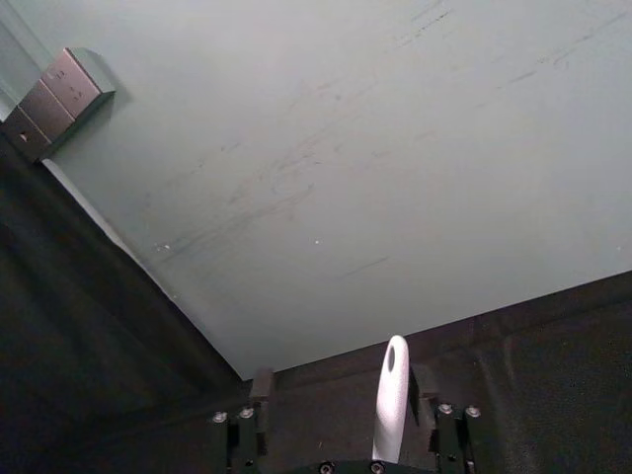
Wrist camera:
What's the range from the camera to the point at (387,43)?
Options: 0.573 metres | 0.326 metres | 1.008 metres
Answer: 0.573 metres
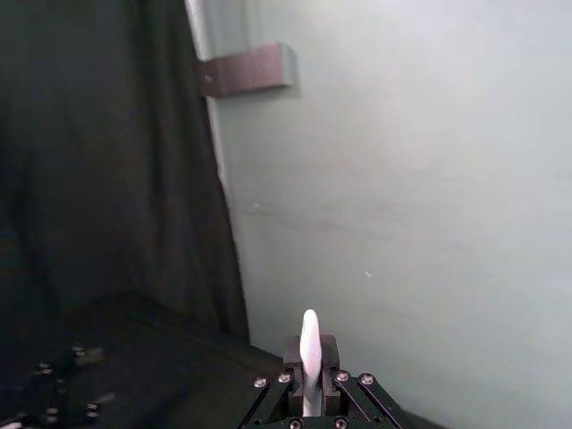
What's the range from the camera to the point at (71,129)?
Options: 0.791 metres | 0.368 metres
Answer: 0.791 metres
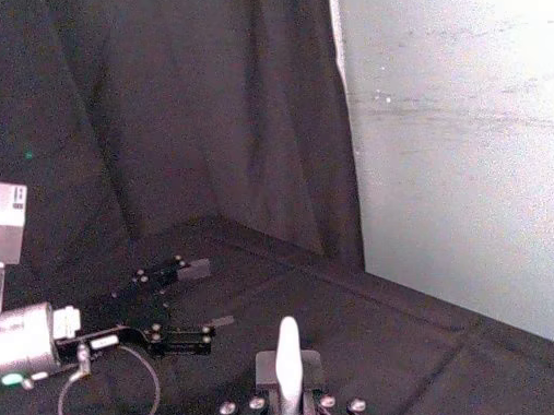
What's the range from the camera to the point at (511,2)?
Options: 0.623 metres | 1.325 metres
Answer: 0.623 metres
